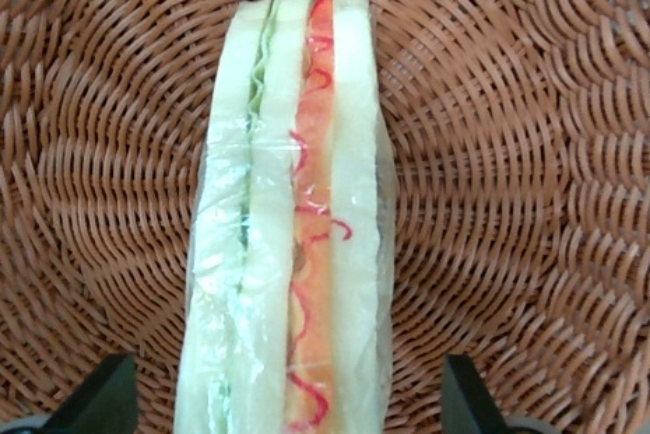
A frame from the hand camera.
Input: how should the end effector move to reach the reddish wicker basket at x=52, y=128, relative to itself
In inches, please.
Output: Looks like 4.2 inches left, 2.6 inches up and 3.0 inches forward.
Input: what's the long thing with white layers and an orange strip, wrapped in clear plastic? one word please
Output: sandwich
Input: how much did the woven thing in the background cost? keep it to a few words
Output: can't tell from the photo
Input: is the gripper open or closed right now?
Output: it's open
